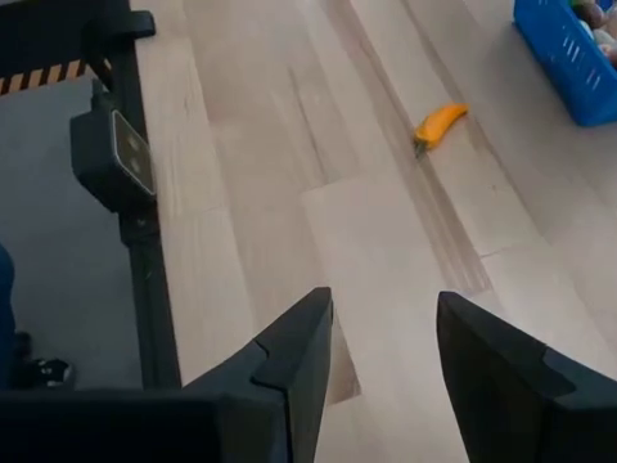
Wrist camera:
Q: Can you tell if pixel (408, 279) is closer to the camera than pixel (201, 152)?
A: yes
Q: i need the depth for pixel (597, 72)
Answer in inches. No need to be exact.
A: 10 inches, roughly.
Q: How far away from the viewer does pixel (152, 203) sit in inches? No need to be exact.
A: It's roughly 11 inches from the lens.
Q: From where this photo was taken, how far away is pixel (162, 171) in inches? No need to be exact.
A: Approximately 12 inches.
Q: Could you work out the distance between pixel (408, 279) and pixel (98, 377) in inches? No need to be exact.
A: My estimate is 42 inches.
